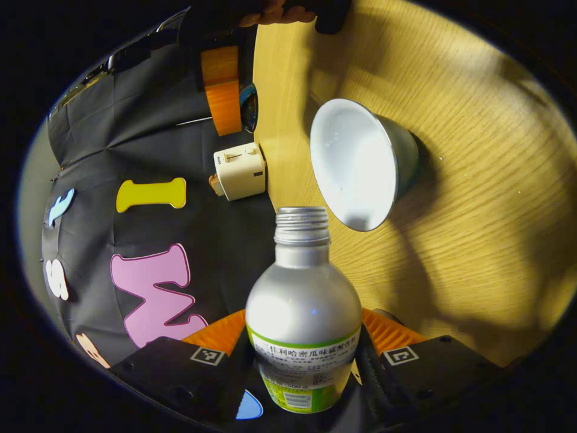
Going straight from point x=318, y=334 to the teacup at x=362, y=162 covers 0.104 m.
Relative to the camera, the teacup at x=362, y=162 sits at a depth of 0.105 m.
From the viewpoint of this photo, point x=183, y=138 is 0.810 m away.
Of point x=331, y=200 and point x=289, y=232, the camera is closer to point x=289, y=232.
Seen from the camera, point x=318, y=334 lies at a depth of 0.060 m.
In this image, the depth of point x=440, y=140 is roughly 0.069 m.
